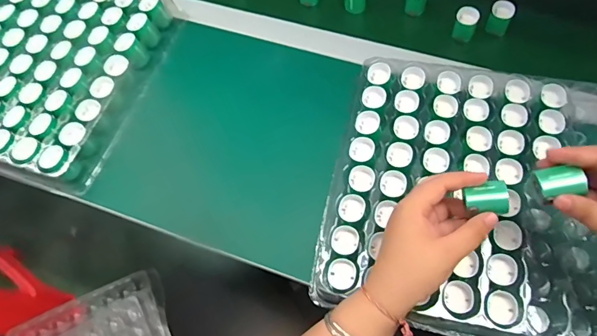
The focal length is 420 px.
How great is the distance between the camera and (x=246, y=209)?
663mm

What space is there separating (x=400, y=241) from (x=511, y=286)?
13.9 centimetres

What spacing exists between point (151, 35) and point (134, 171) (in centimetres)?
19.1

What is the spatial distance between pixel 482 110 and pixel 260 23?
1.123 ft

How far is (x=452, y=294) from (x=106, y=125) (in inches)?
18.61

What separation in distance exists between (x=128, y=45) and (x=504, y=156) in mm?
496

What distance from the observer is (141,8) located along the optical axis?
0.61 metres

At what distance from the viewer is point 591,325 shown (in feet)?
1.24

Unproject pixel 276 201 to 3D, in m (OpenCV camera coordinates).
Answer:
(-0.032, 0.054, 0.662)

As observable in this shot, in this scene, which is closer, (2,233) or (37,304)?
(37,304)

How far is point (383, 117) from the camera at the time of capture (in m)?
0.49

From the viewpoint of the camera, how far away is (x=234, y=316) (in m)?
0.64

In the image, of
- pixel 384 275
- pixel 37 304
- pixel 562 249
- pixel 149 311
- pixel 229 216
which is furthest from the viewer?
pixel 37 304

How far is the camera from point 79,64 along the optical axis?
23.02 inches

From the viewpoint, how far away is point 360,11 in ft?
2.06

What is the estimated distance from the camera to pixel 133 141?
0.60 metres

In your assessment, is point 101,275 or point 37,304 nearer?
point 37,304

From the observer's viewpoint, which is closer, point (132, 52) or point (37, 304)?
point (132, 52)

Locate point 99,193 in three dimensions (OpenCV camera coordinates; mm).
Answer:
(-257, 34, 571)

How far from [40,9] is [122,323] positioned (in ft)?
1.86

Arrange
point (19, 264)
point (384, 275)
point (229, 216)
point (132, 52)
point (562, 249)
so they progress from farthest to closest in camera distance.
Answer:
point (19, 264) → point (229, 216) → point (132, 52) → point (562, 249) → point (384, 275)

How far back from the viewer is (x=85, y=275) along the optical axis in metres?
1.31

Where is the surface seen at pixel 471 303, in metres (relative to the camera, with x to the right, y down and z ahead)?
(0.170, 0.132, 0.394)
